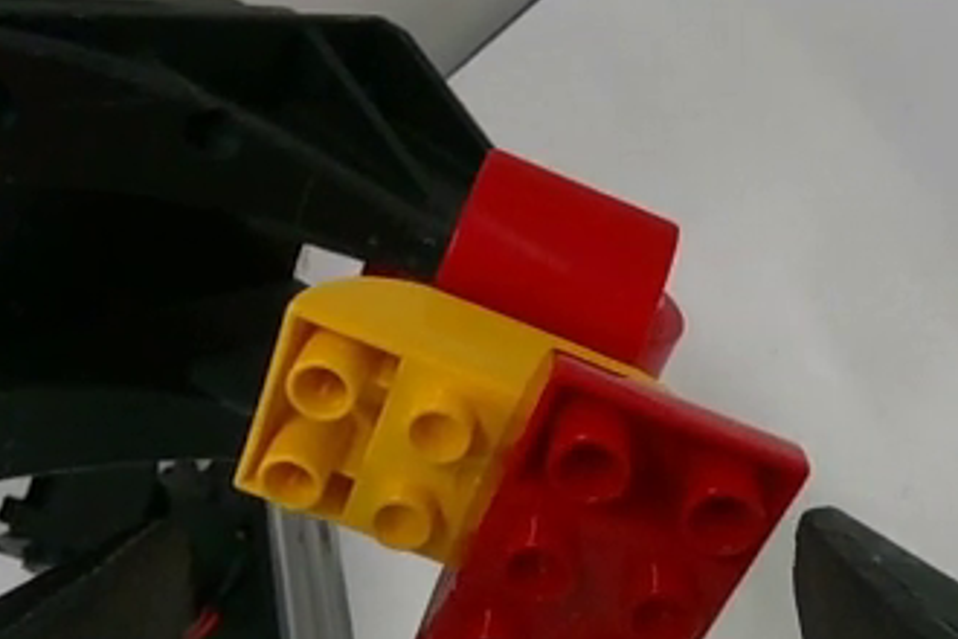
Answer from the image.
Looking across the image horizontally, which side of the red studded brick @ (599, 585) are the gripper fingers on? Left.
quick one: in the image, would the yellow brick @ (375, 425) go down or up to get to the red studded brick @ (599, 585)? Down.
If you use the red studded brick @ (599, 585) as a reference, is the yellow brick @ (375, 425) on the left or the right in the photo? Left.
